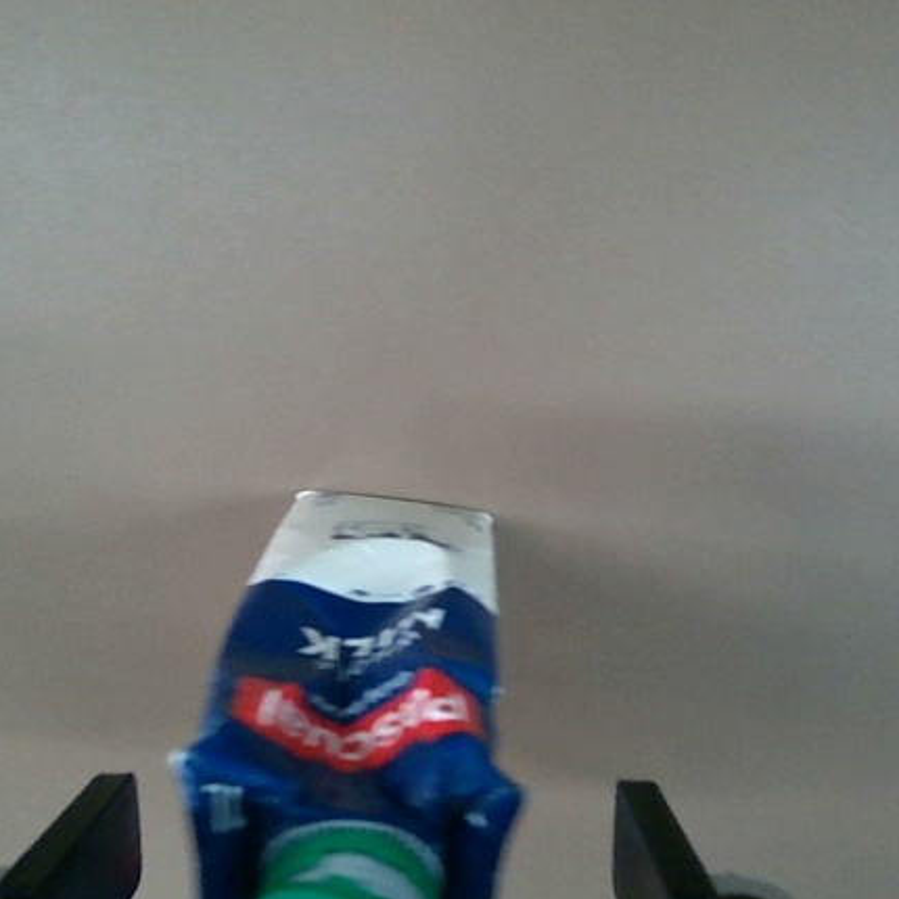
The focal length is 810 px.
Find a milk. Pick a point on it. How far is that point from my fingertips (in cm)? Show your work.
Where the fingertips would meet: at (384, 799), depth ≈ 16.4 cm
Milk: at (360, 722), depth ≈ 15.7 cm
Forward = object depth - fingertip depth = 15.7 - 16.4 = -0.7 cm
Right of the fingertips ≈ -0.4 cm
Down from the fingertips ≈ -1.8 cm
Total distance = √(forward² + right² + down²) = √((-0.7)² + (-0.4)² + (-1.8)²) = 2.0 cm
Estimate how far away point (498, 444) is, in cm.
30.5
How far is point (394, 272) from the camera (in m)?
0.289
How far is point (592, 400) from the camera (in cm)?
30.1
